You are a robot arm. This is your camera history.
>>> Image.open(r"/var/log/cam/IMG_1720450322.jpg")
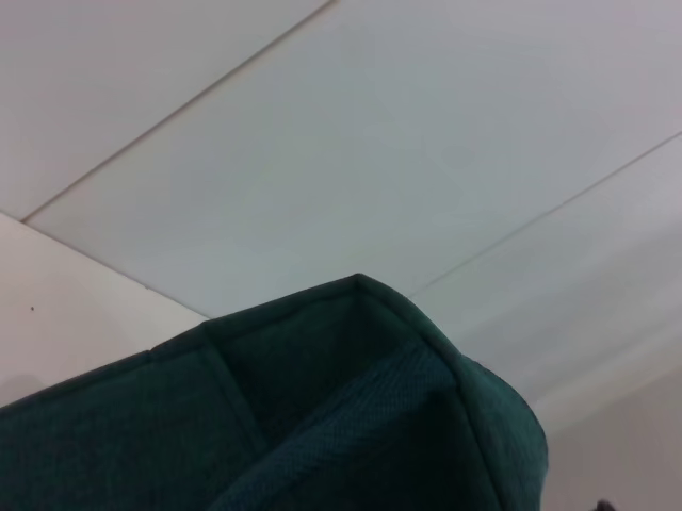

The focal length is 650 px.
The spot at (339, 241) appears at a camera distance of 57 centimeters.
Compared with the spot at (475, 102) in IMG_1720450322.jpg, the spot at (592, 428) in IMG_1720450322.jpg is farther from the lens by 107 centimeters.
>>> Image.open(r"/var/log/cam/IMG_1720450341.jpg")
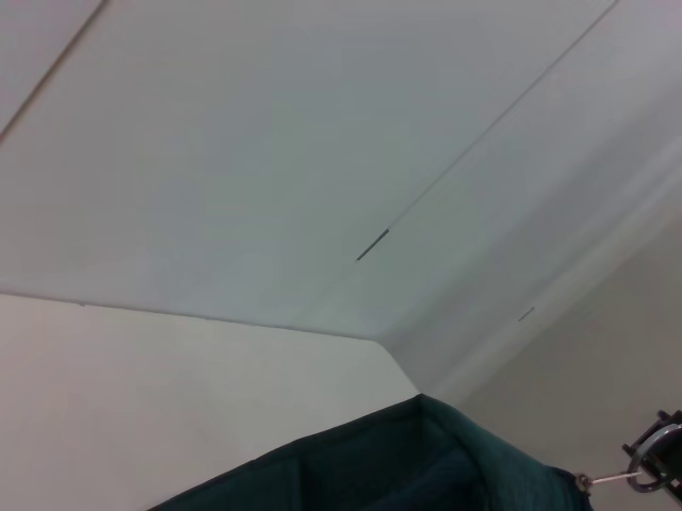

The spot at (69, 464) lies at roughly 34 centimeters from the camera.
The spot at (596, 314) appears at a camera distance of 152 centimeters.
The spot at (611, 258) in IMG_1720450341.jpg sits 135 centimeters from the camera.
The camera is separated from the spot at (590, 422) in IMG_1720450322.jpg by 156 centimeters.
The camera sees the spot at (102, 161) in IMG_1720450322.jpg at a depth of 40 centimeters.
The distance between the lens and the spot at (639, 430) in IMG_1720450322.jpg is 152 centimeters.
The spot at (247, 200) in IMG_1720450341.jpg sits 45 centimeters from the camera.
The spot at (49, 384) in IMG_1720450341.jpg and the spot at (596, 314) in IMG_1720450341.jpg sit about 139 centimeters from each other.
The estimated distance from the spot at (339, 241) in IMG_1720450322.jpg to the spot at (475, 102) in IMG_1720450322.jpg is 16 centimeters.
